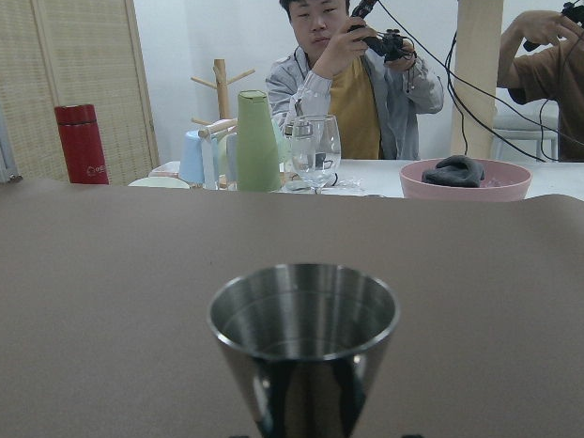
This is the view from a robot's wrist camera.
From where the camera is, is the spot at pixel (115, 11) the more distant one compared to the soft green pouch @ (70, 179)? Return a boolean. Not in this picture.
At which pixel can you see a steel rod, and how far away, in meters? Steel rod not visible.
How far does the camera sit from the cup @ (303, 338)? 0.134 m.
